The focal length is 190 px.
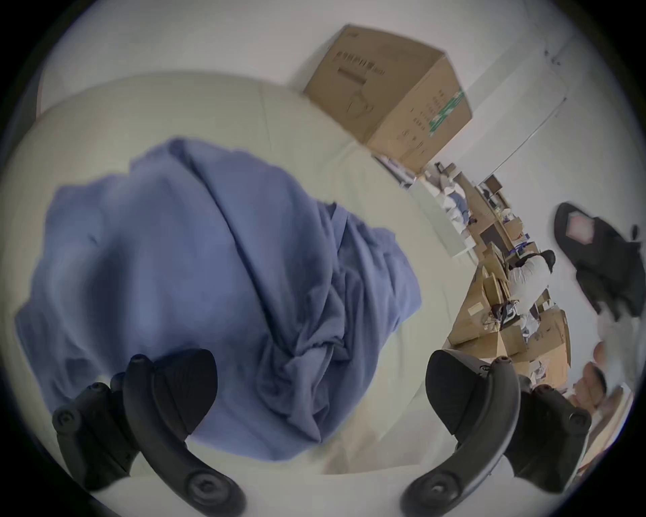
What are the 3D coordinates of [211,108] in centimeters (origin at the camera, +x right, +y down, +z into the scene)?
(-24.2, -32.5, 27.9)

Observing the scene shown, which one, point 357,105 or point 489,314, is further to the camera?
point 489,314

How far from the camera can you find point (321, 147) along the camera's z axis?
397mm

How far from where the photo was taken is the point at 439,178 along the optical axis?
2.991ft

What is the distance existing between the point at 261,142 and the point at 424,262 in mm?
395

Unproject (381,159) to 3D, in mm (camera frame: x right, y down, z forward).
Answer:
(211, -365, 621)

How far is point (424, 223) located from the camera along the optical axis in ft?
1.65

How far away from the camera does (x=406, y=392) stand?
0.18m

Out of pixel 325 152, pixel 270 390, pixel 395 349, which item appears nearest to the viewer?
pixel 270 390

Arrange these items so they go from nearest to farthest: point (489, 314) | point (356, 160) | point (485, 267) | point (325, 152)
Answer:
point (325, 152) → point (356, 160) → point (489, 314) → point (485, 267)

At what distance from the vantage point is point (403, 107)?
494 millimetres

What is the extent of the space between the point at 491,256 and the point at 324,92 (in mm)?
1585

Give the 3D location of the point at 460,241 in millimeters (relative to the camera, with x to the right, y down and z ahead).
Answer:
(417, -54, 486)

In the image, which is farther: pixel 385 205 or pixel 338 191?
pixel 385 205

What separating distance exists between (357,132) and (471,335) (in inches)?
54.91

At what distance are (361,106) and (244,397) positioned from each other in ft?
2.85

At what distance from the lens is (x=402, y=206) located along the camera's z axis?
468 millimetres

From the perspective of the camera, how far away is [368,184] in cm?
41.6

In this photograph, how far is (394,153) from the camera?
0.72 metres

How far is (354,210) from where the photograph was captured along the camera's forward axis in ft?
1.04

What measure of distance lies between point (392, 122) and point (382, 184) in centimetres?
32.0

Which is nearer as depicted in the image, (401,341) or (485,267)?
(401,341)

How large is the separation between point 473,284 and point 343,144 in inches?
45.65
